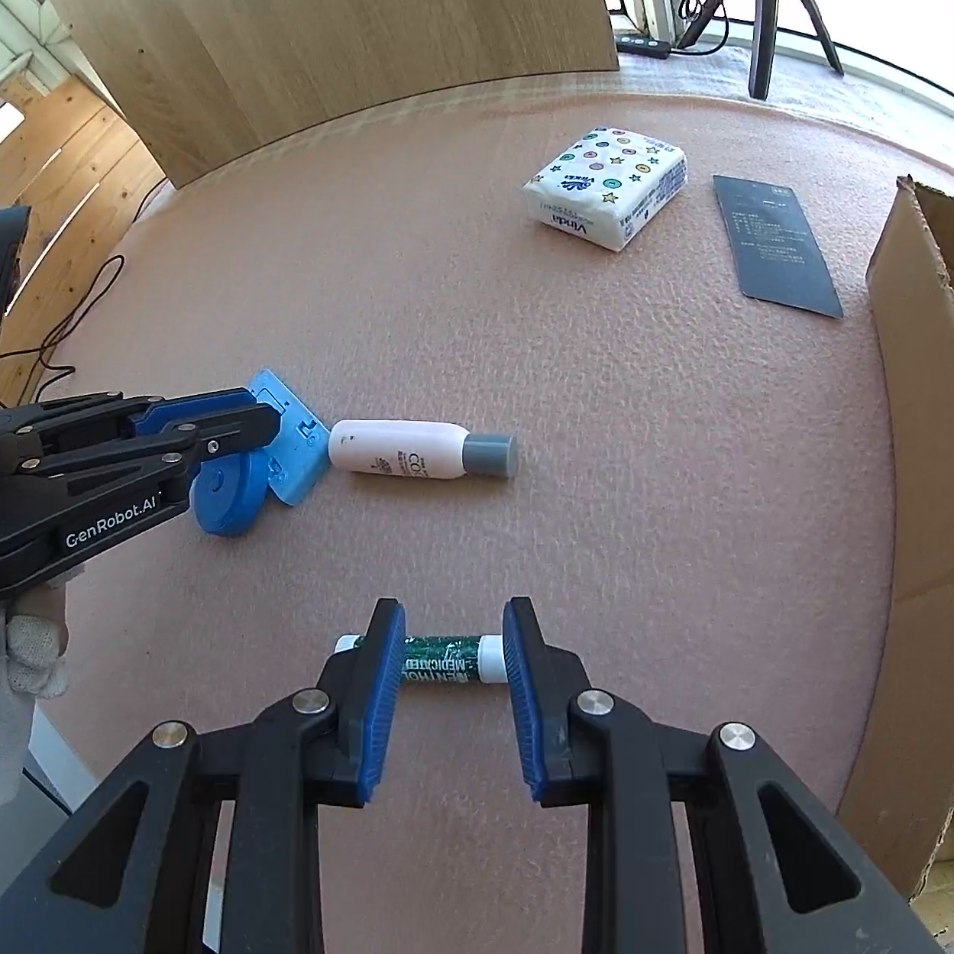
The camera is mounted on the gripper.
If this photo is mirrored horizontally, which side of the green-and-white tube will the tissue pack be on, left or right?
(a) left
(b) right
a
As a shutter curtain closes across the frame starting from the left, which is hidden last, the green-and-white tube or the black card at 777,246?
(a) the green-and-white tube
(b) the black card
b
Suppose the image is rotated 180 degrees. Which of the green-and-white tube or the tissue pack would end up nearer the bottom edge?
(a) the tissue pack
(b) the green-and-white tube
a
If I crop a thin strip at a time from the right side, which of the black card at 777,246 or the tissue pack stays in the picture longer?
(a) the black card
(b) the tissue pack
b
